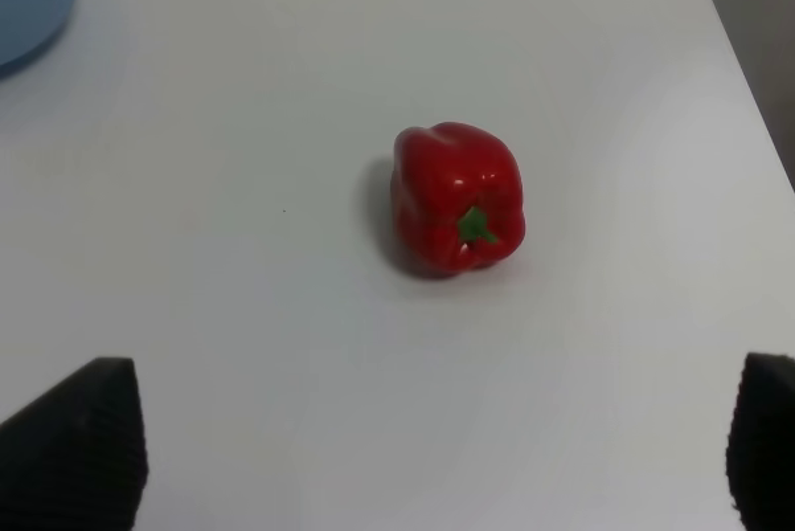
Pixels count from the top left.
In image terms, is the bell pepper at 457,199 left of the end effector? No
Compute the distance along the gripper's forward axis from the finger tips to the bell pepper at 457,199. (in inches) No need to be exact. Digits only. 11
